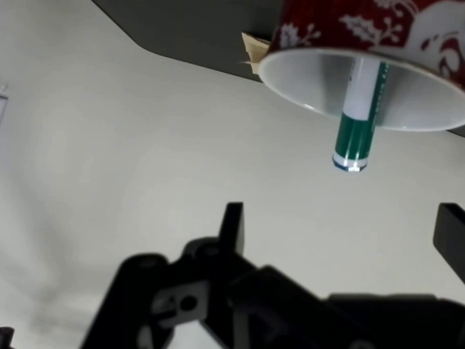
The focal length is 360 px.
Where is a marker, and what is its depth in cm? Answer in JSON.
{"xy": [353, 135], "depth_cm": 17.8}
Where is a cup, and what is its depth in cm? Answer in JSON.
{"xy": [319, 29], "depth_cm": 12.6}
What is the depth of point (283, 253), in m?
0.636
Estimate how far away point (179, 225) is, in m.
0.650
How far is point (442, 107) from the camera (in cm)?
16.6
